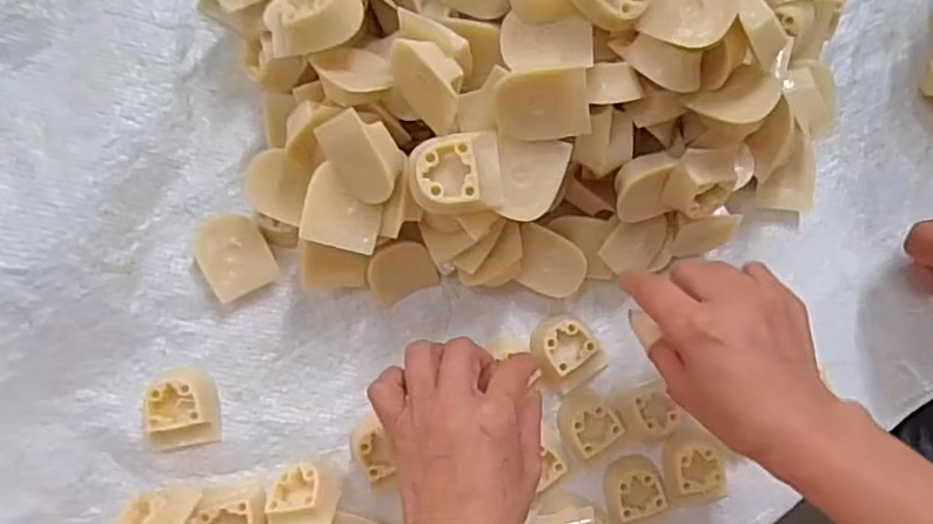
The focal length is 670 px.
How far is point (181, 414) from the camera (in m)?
0.39
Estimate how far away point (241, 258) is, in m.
0.39
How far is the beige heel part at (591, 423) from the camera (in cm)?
42.8
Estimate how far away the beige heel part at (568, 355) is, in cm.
42.9
